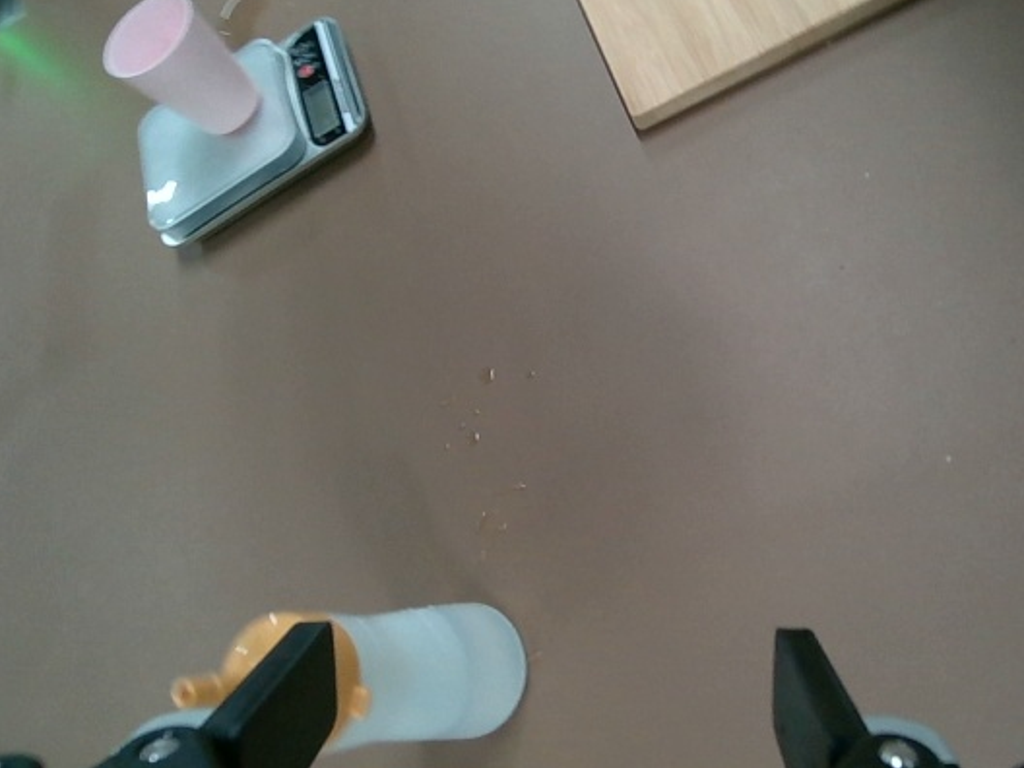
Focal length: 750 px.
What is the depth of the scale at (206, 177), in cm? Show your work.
Real size ≈ 19.9 cm
Edge pixels: (146, 192), (350, 61)
Apparent size = √((350 − 146)² + (192 − 61)²) = 242 px
Depth = focal length × real size / apparent size = 750 × 19.9 / 242 = 61.7 cm
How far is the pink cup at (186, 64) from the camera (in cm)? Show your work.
Real size ≈ 6.5 cm
Edge pixels: (164, 103), (209, 26)
Apparent size = √((209 − 164)² + (103 − 26)²) = 89 px
Depth = focal length × real size / apparent size = 750 × 6.5 / 89 = 54.8 cm
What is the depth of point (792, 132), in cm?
46.9
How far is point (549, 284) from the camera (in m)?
0.493
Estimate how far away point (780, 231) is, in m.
0.450
